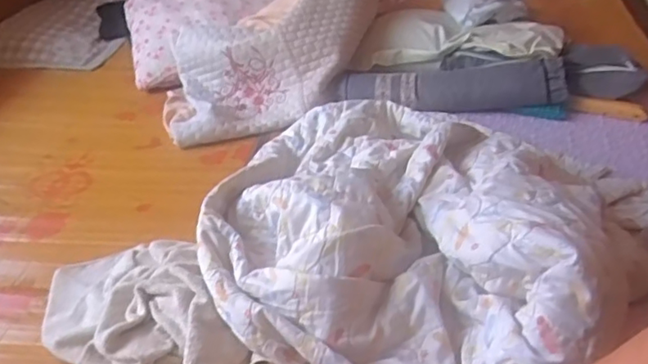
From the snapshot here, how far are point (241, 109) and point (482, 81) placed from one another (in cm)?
57.6

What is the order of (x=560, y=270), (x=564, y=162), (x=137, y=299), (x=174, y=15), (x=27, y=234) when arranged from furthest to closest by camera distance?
1. (x=174, y=15)
2. (x=564, y=162)
3. (x=27, y=234)
4. (x=137, y=299)
5. (x=560, y=270)

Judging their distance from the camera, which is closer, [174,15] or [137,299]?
[137,299]

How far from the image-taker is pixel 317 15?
1449 mm

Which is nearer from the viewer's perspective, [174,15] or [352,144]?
[352,144]

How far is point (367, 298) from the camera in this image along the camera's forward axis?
68.5 centimetres

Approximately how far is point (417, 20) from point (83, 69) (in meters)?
0.983

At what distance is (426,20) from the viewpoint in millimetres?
1669

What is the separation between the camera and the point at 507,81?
1.362 m

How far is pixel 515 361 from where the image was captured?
58.1 centimetres

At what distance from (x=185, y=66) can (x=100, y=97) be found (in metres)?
0.236

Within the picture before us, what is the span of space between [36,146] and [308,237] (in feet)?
2.818

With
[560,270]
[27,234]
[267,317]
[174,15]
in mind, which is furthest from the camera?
[174,15]

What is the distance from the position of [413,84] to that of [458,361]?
32.55 inches

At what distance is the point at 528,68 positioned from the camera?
1.373 metres

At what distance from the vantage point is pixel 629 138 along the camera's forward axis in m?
1.219

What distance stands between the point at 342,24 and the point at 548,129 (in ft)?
1.981

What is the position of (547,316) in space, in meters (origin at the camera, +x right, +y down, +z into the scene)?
(0.224, 0.135, 0.573)

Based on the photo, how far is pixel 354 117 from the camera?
1.155 m

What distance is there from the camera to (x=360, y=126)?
44.67 inches

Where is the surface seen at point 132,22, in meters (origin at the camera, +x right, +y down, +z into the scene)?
(-0.576, -0.479, 1.734)

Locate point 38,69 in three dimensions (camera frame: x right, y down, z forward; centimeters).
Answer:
(-84.3, -33.4, 170.5)

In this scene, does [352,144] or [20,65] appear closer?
[352,144]
